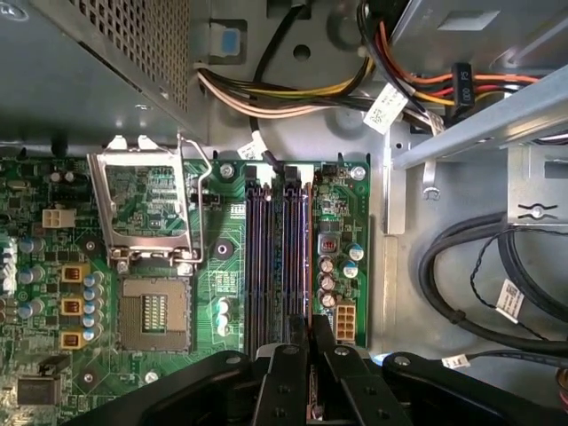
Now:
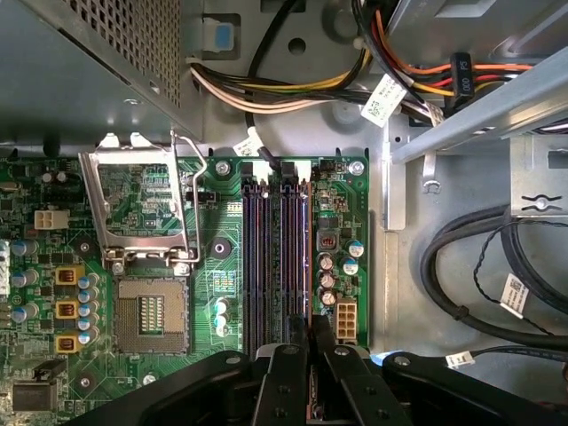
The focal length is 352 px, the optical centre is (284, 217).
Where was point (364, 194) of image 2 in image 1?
[365, 199]
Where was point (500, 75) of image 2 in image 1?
[500, 86]
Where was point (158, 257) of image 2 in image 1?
[162, 257]
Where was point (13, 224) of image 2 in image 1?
[21, 221]
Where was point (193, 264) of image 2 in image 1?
[197, 265]
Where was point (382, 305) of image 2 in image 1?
[381, 308]
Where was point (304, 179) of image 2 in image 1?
[307, 183]
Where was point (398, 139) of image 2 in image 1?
[399, 146]
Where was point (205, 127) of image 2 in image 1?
[210, 130]
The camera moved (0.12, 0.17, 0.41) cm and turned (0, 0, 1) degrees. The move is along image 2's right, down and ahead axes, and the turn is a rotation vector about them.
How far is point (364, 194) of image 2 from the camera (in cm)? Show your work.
Same point in image 1: (365, 199)
Lens distortion: small
Without the rotation = (365, 199) rotated by (0, 0, -1) degrees = (365, 198)
Disparity in y = 198 − 194 = 4 px, too small to triangulate
Estimated depth ≈ 19.0 cm
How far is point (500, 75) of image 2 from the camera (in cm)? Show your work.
Same point in image 1: (500, 86)
Lens distortion: small
Without the rotation = (500, 86) rotated by (0, 0, -1) degrees = (498, 82)
Disparity in y = 82 − 75 = 7 px, too small to triangulate
Estimated depth ≈ 17.1 cm
